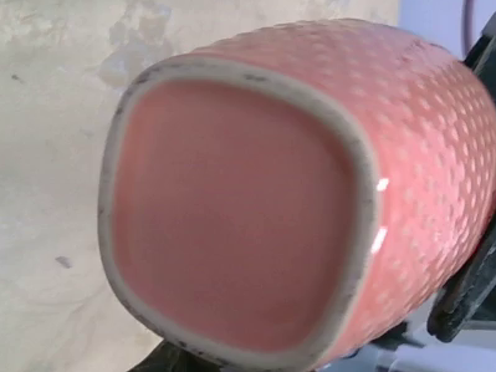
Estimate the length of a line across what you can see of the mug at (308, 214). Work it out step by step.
Actual size ~ 5.8 cm
Opposite edges: (248, 33), (353, 348)
Size in pixels = sqrt((353 - 248)**2 + (348 - 33)**2) = 332 px
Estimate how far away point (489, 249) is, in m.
0.16
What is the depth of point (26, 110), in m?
0.33
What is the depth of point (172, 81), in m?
0.09
